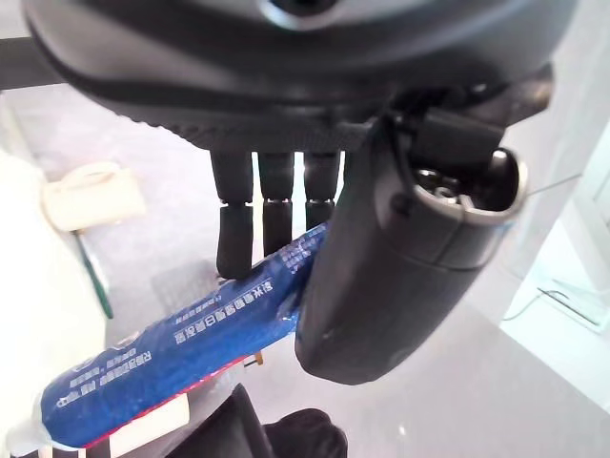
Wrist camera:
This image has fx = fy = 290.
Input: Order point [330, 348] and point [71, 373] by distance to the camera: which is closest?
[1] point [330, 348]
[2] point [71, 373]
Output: [1] point [330, 348]
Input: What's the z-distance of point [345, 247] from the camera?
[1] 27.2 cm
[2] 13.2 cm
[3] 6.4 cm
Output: [3] 6.4 cm
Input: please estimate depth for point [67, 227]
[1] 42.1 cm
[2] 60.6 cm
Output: [1] 42.1 cm
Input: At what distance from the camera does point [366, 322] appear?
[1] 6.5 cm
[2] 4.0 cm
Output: [1] 6.5 cm
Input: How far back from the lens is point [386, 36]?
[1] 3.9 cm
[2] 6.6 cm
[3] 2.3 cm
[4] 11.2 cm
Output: [1] 3.9 cm
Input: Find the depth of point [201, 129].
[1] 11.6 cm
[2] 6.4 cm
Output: [2] 6.4 cm
